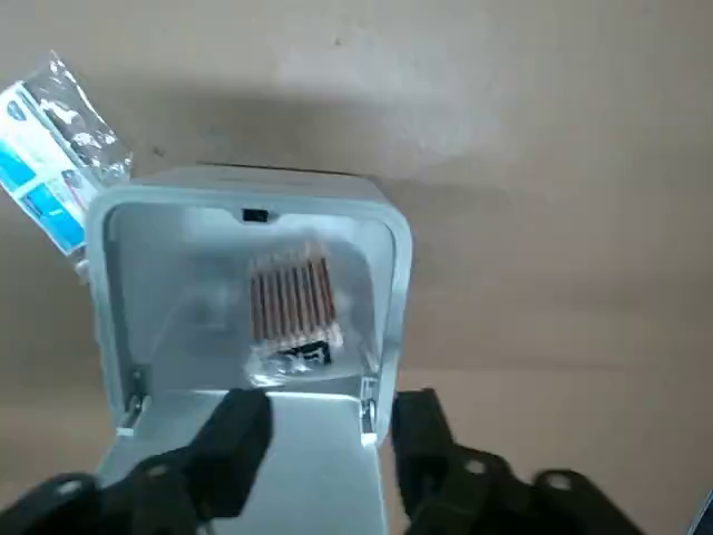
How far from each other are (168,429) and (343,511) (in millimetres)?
100

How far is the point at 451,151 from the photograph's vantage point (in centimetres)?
30.1

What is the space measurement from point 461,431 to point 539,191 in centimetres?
22.2

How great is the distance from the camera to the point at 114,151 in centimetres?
28.5

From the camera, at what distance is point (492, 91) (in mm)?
289

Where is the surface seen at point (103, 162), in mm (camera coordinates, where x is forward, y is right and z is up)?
(287, -173, 74)

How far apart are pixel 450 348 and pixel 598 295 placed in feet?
0.420

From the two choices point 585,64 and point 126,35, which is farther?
point 585,64

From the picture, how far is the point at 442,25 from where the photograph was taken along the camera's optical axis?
273 mm

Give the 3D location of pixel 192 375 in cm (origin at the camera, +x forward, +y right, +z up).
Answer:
(25.6, -10.0, -6.1)

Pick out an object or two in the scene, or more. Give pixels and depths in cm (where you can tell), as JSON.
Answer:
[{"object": "brown worktop", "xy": [535, 168], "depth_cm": 31.0}, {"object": "swab pack", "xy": [291, 307]}, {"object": "open bin", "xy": [145, 268], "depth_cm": 23.9}]

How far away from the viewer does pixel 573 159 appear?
309 mm

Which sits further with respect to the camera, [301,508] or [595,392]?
[595,392]

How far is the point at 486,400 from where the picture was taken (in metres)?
0.380

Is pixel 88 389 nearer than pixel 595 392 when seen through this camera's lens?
Yes

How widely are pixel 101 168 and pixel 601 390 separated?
1.444ft

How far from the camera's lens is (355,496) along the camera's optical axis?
195 millimetres

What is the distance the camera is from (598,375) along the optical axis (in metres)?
0.379
